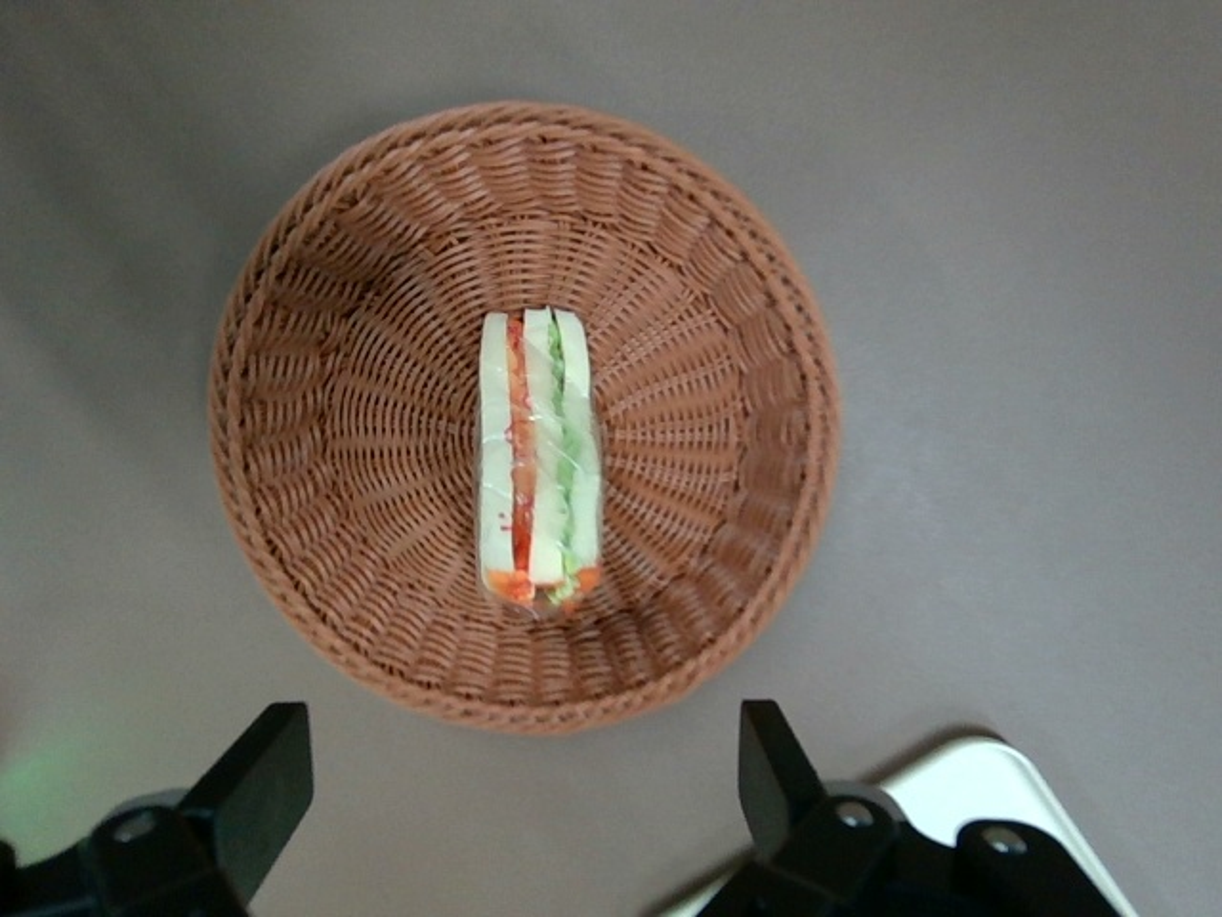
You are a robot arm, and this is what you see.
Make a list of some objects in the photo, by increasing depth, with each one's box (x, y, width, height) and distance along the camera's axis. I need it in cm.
- wrapped sandwich: [477, 308, 124, 307], 28.6 cm
- brown wicker basket: [210, 103, 628, 631], 37.9 cm
- white plastic object: [659, 737, 479, 180], 42.4 cm

